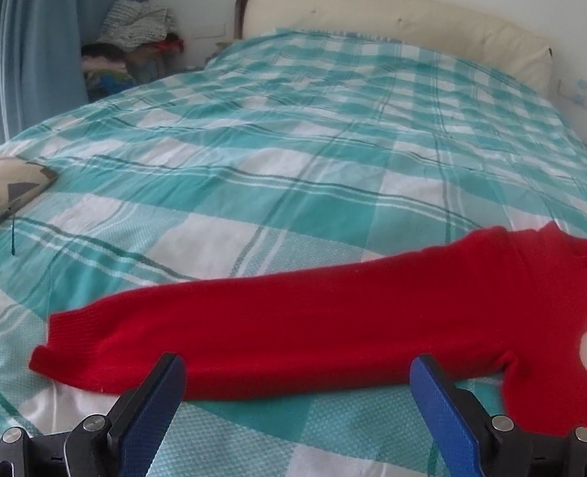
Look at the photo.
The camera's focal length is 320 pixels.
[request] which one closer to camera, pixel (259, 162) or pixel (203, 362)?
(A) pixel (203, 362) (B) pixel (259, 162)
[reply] (A) pixel (203, 362)
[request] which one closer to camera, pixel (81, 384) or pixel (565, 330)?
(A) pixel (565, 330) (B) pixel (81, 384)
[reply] (B) pixel (81, 384)
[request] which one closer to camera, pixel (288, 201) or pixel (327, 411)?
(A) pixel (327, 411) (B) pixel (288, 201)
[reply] (A) pixel (327, 411)
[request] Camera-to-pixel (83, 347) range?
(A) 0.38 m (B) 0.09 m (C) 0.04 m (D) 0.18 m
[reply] (D) 0.18 m
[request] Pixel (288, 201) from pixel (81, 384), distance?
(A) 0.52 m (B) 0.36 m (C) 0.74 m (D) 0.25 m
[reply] (D) 0.25 m
